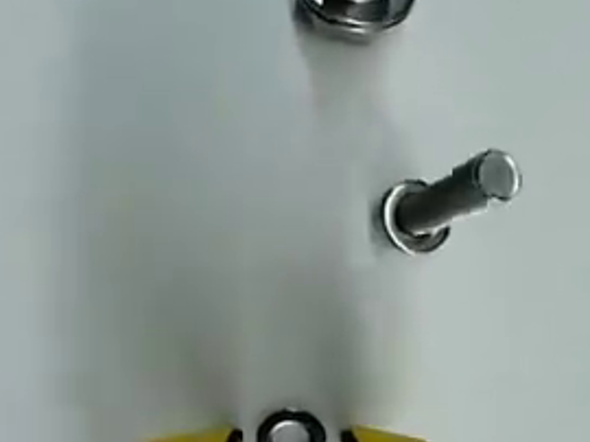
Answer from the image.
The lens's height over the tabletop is 129 mm.
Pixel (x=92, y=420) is 0 mm above the tabletop.
